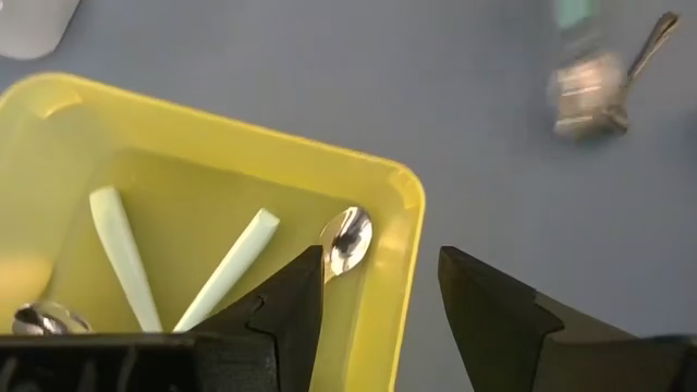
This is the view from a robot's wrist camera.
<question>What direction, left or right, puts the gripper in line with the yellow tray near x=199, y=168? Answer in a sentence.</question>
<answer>The lateral correction needed for the yellow tray is to the left.</answer>
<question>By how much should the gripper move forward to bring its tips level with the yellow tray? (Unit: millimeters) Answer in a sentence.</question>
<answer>In the gripper's forward direction, the gap from the tips to the yellow tray measures 111 millimeters.</answer>
